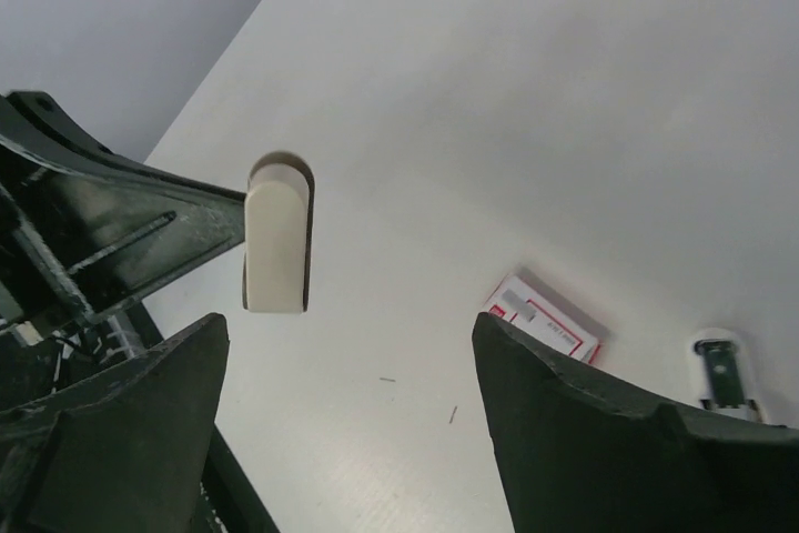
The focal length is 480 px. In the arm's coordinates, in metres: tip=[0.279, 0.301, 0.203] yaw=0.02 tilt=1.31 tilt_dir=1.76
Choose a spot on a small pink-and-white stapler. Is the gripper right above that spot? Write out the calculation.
Small pink-and-white stapler: at (722, 372)
Going straight down, the gripper lands at: (515, 388)
Error right in the picture ≈ 0.109 m
Error up in the picture ≈ -0.001 m
Picture right, in the arm's axes = (cos(yaw), sin(yaw)) = (cos(0.02), sin(0.02)) = (1.000, 0.020)
Picture up, in the arm's axes = (-sin(yaw), cos(yaw)) = (-0.020, 1.000)
Move = error right × picture right + error up × picture up = 0.109 × (1.000, 0.020) + (-0.001) × (-0.020, 1.000) = (0.109, 0.001) m
Target = tip + move = (0.279, 0.301) + (0.109, 0.001) = (0.388, 0.302) m
Distance to move = √(0.109² + 0.001²) = 0.109 m
Lined up (within 0.02 m)? 0.109 ≥ 0.02, so no
